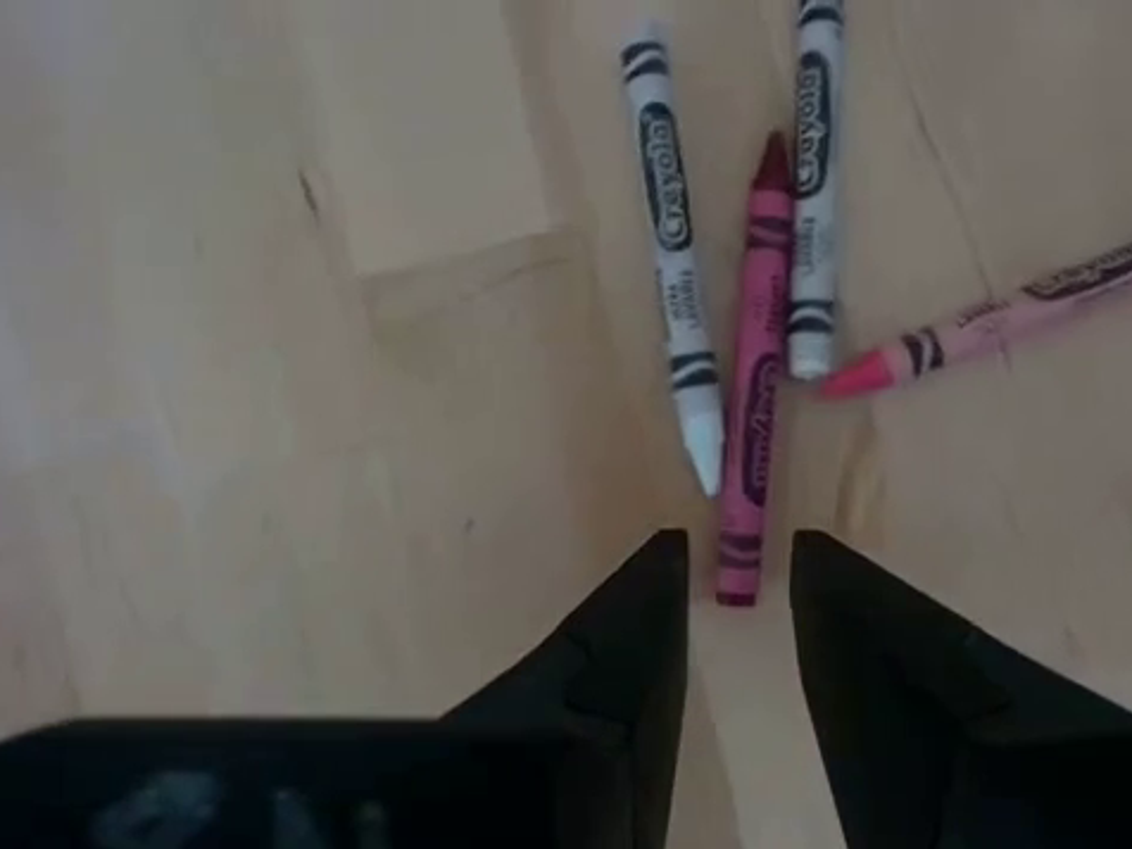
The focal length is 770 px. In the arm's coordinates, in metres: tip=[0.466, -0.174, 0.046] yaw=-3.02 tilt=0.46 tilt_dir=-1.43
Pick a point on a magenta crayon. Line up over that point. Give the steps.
Magenta crayon: pixel (747, 381)
Going straight down, the gripper lands at: (738, 557)
Offset right in the image ≈ 0.002 m
Offset up in the image ≈ 0.034 m
Image right, in the arm's axes = (cos(yaw), sin(yaw)) = (cos(-3.02), sin(-3.02)) = (-0.993, -0.121)
Image up, in the arm's axes = (-sin(yaw), cos(yaw)) = (0.121, -0.993)
Move = offset right × image right + offset up × image up = 0.002 × (-0.993, -0.121) + 0.034 × (0.121, -0.993) = (0.002, -0.034) m
Target = tip + move = (0.466, -0.174) + (0.002, -0.034) = (0.468, -0.208) m
Distance to move = √(0.002² + (-0.034)²) = 0.034 m
Lined up before moving (within 0.02 m)? 0.034 ≥ 0.02, so no
